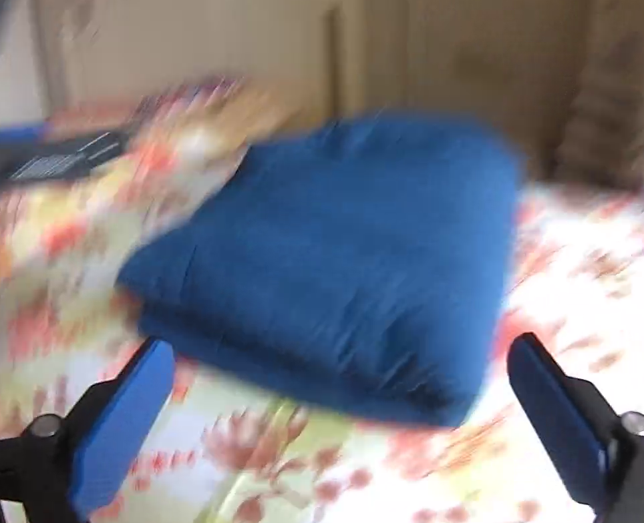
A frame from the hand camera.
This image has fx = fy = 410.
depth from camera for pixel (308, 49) 1159 mm.
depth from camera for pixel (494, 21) 935 mm.
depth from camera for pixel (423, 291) 227 mm.
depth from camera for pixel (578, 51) 875 mm.
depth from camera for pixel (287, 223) 268 mm.
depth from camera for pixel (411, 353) 212 mm.
